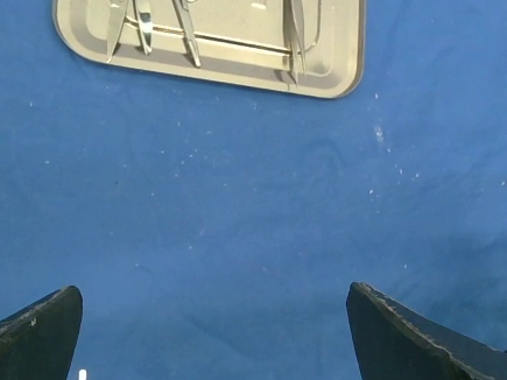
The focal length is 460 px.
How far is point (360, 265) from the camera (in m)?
0.379
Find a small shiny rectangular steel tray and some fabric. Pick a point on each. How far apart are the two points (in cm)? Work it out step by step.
Small shiny rectangular steel tray: at (239, 19), depth ~ 36.1 cm
Fabric: at (213, 217), depth ~ 34.5 cm
Gap in the image plane ~ 15.9 cm
Depth gap = 36.1 - 34.5 = 1.6 cm
Distance = sqrt(gap in the image plane**2 + depth gap**2) = sqrt(15.9**2 + 1.6**2) = 16.0 cm
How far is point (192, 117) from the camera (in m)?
0.346
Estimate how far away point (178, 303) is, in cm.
33.3
